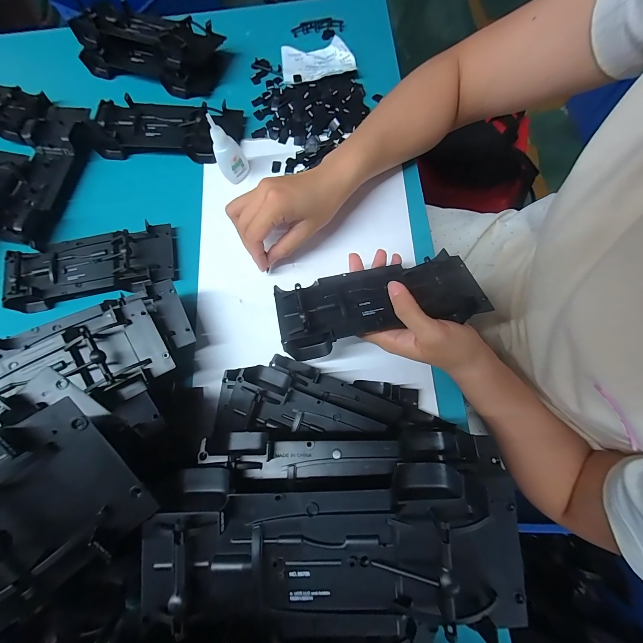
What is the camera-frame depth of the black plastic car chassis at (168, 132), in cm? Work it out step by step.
Opposite edges: (91, 125), (245, 132)
Physical size parallel to the image plane ≈ 20.0 cm
Size in the image = √((245 - 91)² + (132 - 125)²) = 154 px
Focal length ≈ 280 px
Depth = focal length × physical size / size in the image = 280 × 20.0 / 154 = 36.4 cm
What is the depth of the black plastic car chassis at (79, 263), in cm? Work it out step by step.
Opposite edges: (3, 285), (176, 251)
Physical size parallel to the image plane ≈ 20.6 cm
Size in the image = √((176 - 3)² + (285 - 251)²) = 176 px
Depth = focal length × physical size / size in the image = 280 × 20.6 / 176 = 32.8 cm
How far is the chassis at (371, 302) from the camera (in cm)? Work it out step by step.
Opposite edges: (278, 326), (477, 283)
Physical size parallel to the image plane ≈ 19.1 cm
Size in the image = √((477 - 278)² + (326 - 283)²) = 204 px
Depth = focal length × physical size / size in the image = 280 × 19.1 / 204 = 26.2 cm
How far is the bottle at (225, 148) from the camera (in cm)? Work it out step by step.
Opposite edges: (207, 112), (241, 182)
Physical size parallel to the image plane ≈ 9.0 cm
Size in the image = √((241 - 207)² + (182 - 112)²) = 78 px
Depth = focal length × physical size / size in the image = 280 × 9.0 / 78 = 32.3 cm
